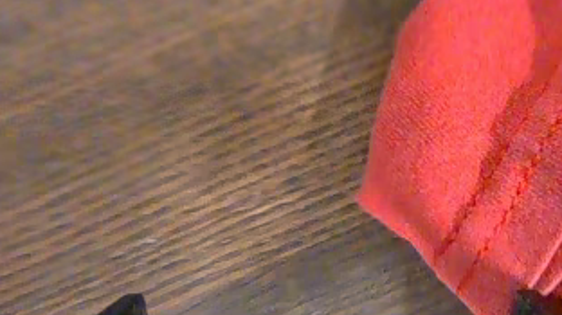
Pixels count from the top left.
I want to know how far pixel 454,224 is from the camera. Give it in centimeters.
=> 10.2 cm.
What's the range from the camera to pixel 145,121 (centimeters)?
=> 12.4 cm.
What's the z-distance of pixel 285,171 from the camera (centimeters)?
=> 12.1 cm.
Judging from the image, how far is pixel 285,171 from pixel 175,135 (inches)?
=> 0.9 in.
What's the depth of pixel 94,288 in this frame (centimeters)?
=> 12.9 cm.
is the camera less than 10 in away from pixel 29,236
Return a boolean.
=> True
